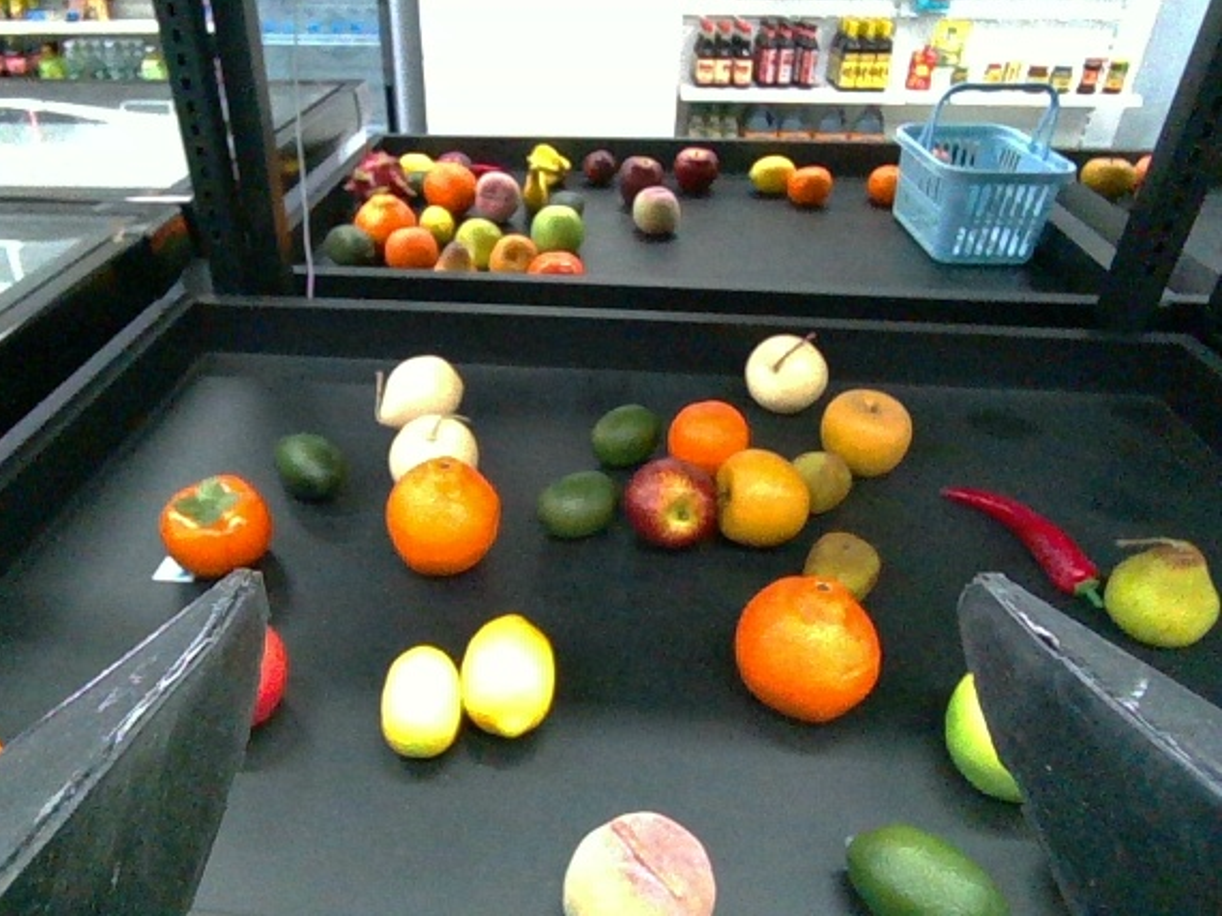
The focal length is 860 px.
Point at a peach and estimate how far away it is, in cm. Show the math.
Pixel: (638, 872)
Endpoints: (570, 863), (711, 863)
Span in the image = 711 − 570 = 141 px
Real span ≈ 7.9 cm
Depth = focal length × real span ÷ span in the image = 860 × 7.9 ÷ 141 = 48.2 cm
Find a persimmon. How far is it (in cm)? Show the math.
Pixel: (212, 523)
Endpoints: (164, 547), (266, 507)
Span in the image = √((266 − 164)² + (547 − 507)²) = 110 px
Real span ≈ 8.9 cm
Depth = focal length × real span ÷ span in the image = 860 × 8.9 ÷ 110 = 69.6 cm
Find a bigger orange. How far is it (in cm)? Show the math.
Pixel: (810, 647)
Endpoints: (764, 587), (847, 712)
Span in the image = √((847 − 764)² + (712 − 587)²) = 150 px
Real span ≈ 10.1 cm
Depth = focal length × real span ÷ span in the image = 860 × 10.1 ÷ 150 = 57.9 cm
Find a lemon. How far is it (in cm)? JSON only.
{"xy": [510, 675], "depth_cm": 59.2}
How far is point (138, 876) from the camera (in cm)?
7.5
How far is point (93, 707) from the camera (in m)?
0.075
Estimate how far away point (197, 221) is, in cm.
105.5
